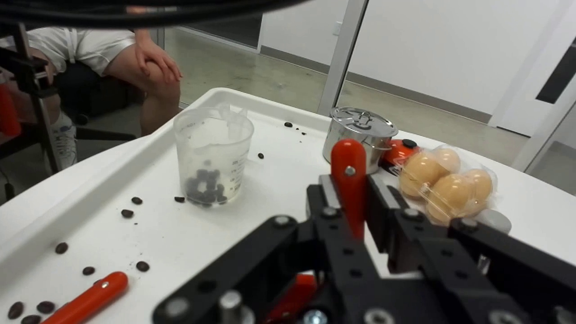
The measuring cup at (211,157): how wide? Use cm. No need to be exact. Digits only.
7
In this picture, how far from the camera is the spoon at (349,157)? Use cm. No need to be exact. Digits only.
16
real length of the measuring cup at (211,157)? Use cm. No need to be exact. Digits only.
11
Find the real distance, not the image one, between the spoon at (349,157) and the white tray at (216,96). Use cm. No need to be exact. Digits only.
43
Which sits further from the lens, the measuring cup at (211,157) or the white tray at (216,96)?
white tray
